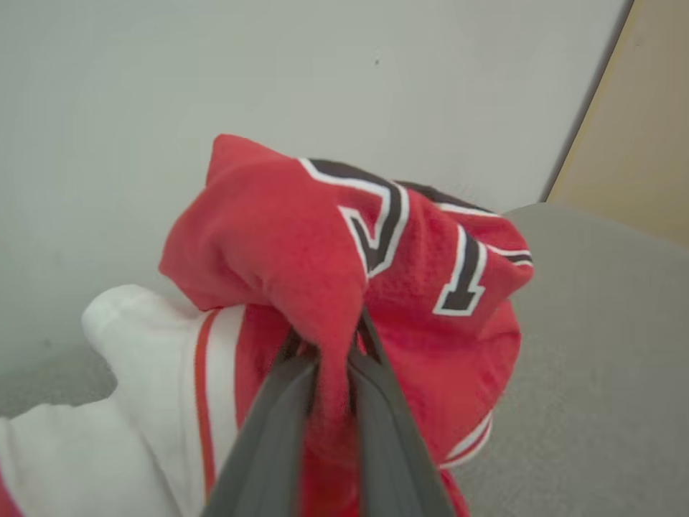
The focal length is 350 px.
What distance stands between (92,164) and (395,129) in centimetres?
35.6

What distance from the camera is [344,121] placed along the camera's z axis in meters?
0.430

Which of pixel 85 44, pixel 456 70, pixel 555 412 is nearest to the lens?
pixel 555 412

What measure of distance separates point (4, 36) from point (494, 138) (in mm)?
662

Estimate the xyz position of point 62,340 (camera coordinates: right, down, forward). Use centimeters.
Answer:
(-28.5, 8.2, 33.2)

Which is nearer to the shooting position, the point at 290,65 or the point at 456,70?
the point at 290,65

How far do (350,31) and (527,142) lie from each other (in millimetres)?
512

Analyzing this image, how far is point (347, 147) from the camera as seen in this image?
0.452 meters

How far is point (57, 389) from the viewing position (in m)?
0.182

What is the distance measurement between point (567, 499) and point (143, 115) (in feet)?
1.279

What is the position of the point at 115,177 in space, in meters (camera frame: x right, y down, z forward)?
(-0.201, -0.071, 0.303)

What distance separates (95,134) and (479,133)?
559mm

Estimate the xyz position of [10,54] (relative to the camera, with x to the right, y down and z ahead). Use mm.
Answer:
(-226, -139, 226)

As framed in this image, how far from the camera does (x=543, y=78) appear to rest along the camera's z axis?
2.161 feet

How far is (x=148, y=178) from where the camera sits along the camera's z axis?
32.1 centimetres

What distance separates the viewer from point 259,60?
0.336m

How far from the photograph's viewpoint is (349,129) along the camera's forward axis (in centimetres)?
43.9

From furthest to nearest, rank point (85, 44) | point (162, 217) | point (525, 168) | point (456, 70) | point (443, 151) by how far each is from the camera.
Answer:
point (525, 168) > point (443, 151) > point (456, 70) > point (162, 217) > point (85, 44)

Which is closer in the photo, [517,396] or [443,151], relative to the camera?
[517,396]

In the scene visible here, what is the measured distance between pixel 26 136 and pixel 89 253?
0.107m

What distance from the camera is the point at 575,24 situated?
641mm

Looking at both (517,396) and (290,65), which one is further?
(290,65)

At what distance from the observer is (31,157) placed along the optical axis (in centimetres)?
25.8
